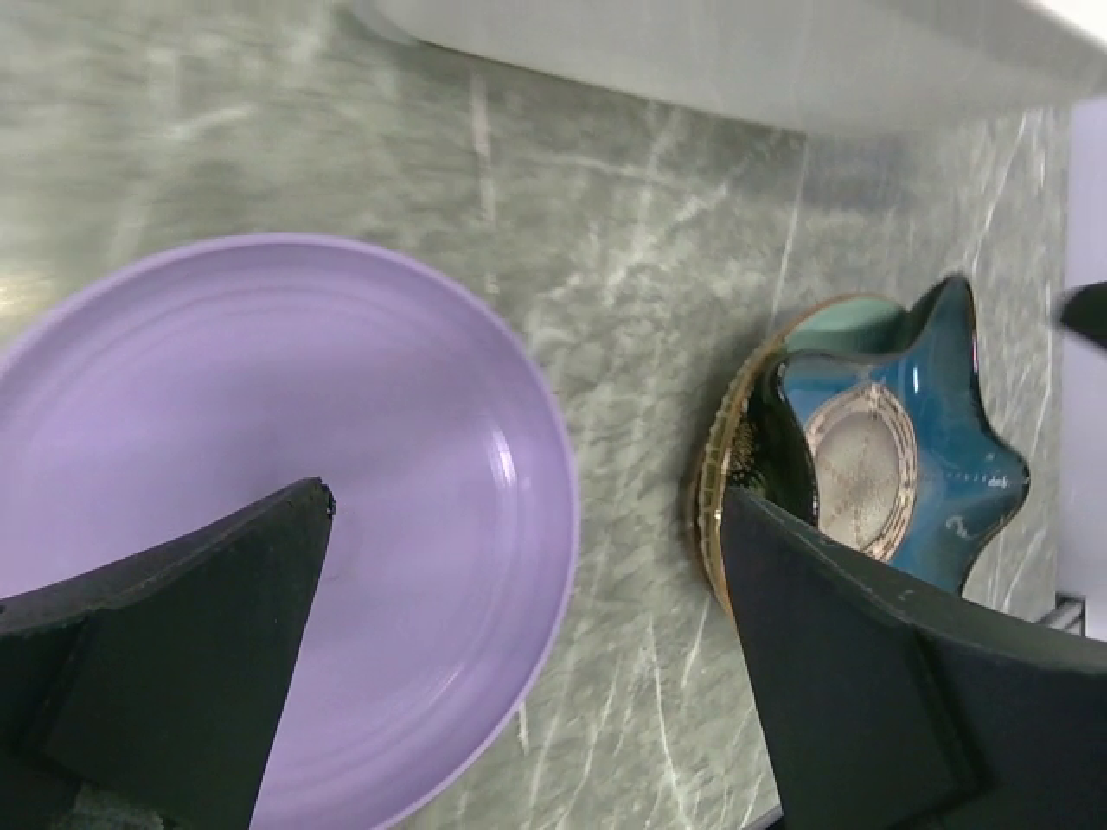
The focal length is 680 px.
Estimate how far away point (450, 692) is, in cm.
26.1
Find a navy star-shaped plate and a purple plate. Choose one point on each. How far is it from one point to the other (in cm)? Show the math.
Navy star-shaped plate: pixel (921, 483), depth ≈ 37.6 cm
Purple plate: pixel (236, 367), depth ≈ 21.9 cm
Offset in the image plane ≈ 31.4 cm
Depth offset = 37.6 - 21.9 = 15.7 cm
Distance = √(offset in the image plane² + depth offset²) = √(31.4² + 15.7²) = 35.1 cm
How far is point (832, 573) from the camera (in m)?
0.094
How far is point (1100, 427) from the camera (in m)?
0.636
